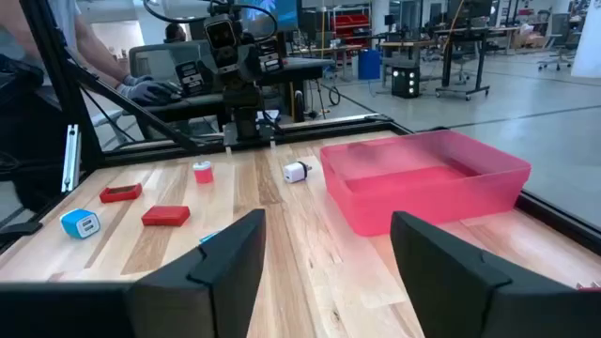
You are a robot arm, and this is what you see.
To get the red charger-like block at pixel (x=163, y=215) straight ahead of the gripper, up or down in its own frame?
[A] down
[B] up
[A] down
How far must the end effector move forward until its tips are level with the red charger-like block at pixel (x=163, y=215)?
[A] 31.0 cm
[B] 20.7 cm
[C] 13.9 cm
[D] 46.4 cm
[A] 31.0 cm
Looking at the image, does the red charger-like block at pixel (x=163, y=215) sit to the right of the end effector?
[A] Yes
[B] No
[B] No
